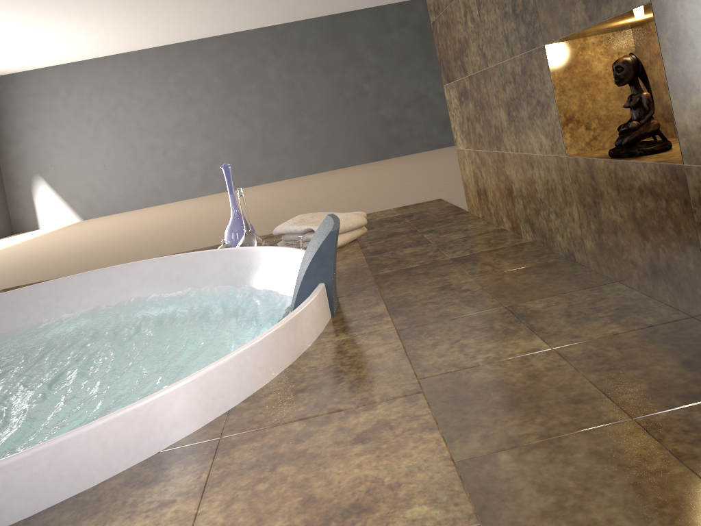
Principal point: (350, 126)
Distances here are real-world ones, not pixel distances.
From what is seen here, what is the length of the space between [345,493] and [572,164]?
133 centimetres

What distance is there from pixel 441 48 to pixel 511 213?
103cm

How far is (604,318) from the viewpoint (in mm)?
1434

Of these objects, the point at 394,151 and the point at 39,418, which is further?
the point at 394,151

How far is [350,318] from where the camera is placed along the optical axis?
142cm

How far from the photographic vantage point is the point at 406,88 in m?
9.73

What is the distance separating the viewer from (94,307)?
2307 mm

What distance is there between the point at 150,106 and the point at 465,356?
29.0 ft

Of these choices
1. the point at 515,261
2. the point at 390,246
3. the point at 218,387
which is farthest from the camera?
the point at 390,246

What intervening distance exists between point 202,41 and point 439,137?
416 cm

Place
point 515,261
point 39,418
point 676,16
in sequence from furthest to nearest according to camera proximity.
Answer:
1. point 515,261
2. point 39,418
3. point 676,16

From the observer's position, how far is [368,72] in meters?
9.70

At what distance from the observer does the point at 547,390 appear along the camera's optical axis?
1.14m

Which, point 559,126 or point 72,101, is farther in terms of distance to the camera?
point 72,101

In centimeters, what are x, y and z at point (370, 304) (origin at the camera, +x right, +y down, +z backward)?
(5, 45, -150)

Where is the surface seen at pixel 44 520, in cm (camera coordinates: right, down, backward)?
(-42, 54, -81)

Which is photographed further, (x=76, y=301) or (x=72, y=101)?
(x=72, y=101)

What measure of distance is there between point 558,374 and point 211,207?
6263mm

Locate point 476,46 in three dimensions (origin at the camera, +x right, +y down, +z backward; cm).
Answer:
(54, -35, -256)

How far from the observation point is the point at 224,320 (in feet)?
5.68

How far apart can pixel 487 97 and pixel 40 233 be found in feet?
25.3

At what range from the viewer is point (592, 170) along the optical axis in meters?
1.70

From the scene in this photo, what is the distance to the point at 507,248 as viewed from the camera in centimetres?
229
